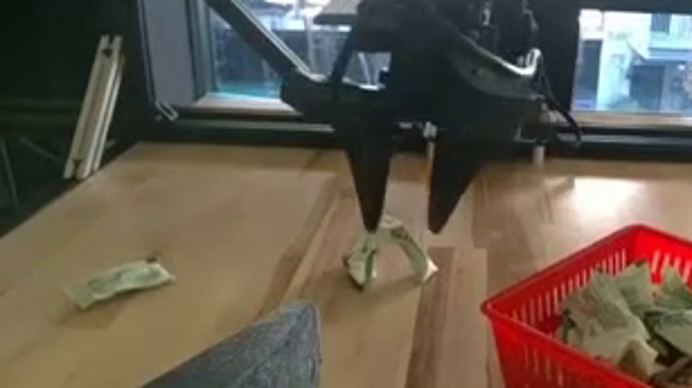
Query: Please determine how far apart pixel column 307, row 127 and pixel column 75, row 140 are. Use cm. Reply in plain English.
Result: From pixel column 307, row 127 to pixel column 75, row 140 it is 21.8 cm.
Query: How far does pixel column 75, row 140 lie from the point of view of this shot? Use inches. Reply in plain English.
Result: The estimated depth of pixel column 75, row 140 from the camera is 26.6 in.
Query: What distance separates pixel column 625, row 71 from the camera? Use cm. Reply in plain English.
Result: Pixel column 625, row 71 has a depth from the camera of 279.8 cm.
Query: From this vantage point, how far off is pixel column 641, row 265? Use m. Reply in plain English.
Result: The z-distance from the camera to pixel column 641, row 265 is 0.383 m.
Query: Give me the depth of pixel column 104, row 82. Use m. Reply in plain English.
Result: The depth of pixel column 104, row 82 is 0.692 m.
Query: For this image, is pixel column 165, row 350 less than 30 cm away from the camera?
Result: no
